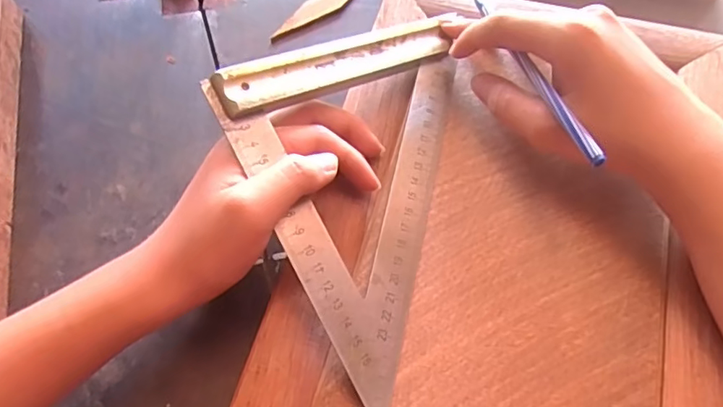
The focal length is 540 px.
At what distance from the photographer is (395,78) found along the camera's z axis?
350mm

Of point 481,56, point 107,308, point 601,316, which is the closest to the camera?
point 107,308

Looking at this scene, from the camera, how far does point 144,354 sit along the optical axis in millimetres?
303

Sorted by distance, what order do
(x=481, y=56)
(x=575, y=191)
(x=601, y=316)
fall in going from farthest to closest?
(x=481, y=56), (x=575, y=191), (x=601, y=316)

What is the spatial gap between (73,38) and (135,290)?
26.8 cm

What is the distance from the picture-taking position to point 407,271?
28.6 centimetres

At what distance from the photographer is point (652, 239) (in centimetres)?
29.4

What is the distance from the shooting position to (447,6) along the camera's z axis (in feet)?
1.237

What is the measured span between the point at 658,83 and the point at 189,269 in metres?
0.246

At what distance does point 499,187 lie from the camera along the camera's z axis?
312 mm

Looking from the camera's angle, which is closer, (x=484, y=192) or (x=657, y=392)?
(x=657, y=392)

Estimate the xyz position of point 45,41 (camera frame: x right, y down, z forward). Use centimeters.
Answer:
(-24.5, -12.5, 42.4)

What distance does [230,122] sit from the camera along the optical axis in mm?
275

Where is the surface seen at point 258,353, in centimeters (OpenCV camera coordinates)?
(-5.2, 7.6, 27.2)

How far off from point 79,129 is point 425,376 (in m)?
0.286

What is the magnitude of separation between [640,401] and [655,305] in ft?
0.166

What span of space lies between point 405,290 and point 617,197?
0.436 ft

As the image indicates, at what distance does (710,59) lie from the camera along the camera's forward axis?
34.7 centimetres

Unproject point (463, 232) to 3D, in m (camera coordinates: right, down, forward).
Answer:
(0.057, 0.016, 0.299)

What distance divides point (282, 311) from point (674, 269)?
0.210m

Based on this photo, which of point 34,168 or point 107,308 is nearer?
point 107,308

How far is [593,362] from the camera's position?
264 millimetres

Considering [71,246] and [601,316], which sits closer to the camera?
[601,316]
